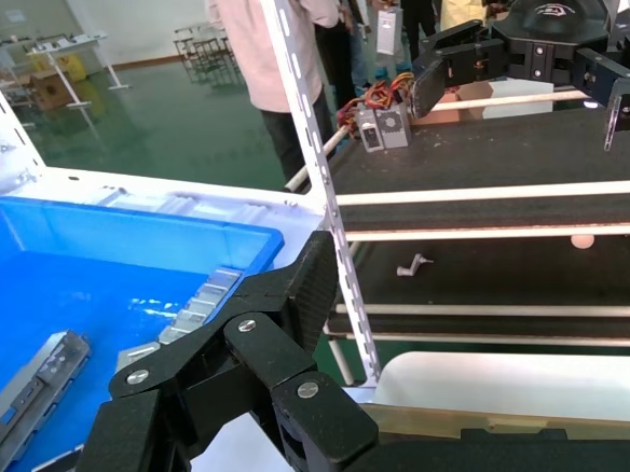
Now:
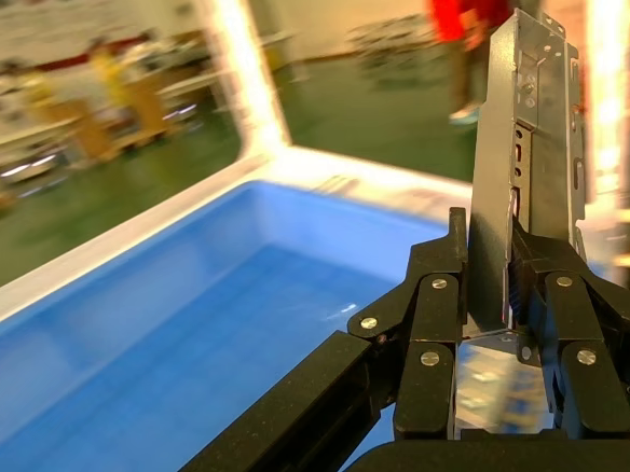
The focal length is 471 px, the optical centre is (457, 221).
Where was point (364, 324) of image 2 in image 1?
on the gripper
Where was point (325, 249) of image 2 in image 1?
[79, 251]
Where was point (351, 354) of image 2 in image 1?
on the gripper
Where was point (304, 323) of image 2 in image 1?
[52, 309]
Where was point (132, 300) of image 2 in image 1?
out of view
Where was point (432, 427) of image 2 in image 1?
on the gripper
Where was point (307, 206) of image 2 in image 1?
[56, 217]
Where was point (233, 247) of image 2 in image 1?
out of view
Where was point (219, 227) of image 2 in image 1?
out of view
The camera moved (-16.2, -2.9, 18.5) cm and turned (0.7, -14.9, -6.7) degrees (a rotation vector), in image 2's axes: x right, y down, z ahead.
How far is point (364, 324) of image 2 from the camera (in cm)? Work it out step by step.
Same point in image 1: it moves with the camera, so can't triangulate
Depth by eye ≈ 10.6 cm
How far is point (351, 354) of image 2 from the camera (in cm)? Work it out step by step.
Same point in image 1: it moves with the camera, so can't triangulate
Depth by eye ≈ 9.6 cm
